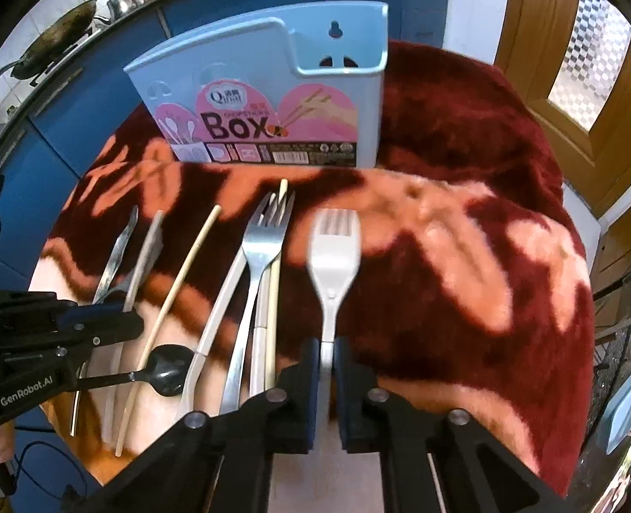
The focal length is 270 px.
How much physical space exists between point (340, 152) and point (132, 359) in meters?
0.20

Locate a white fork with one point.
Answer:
(333,254)

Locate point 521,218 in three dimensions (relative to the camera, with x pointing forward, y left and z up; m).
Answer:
(0.139, -0.140, 0.029)

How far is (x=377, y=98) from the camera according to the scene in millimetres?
138

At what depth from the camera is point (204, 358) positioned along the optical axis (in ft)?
0.40

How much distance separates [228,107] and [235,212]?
7.3 cm

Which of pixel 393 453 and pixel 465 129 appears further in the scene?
pixel 465 129

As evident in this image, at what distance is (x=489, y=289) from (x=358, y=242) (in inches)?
3.17

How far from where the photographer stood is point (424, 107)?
0.20m

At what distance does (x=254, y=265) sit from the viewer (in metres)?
0.14

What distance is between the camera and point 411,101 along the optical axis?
0.21 metres

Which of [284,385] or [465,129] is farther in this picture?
[465,129]

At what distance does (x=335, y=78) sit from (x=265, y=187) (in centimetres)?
8.8

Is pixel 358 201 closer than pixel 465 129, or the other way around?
pixel 358 201

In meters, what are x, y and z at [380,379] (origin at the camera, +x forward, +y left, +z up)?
(0.114, -0.031, -0.059)

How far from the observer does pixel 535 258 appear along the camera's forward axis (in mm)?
127

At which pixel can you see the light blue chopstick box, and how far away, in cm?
(279, 85), 13.1 cm

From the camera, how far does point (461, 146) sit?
0.19 metres

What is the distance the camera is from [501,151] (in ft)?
0.57
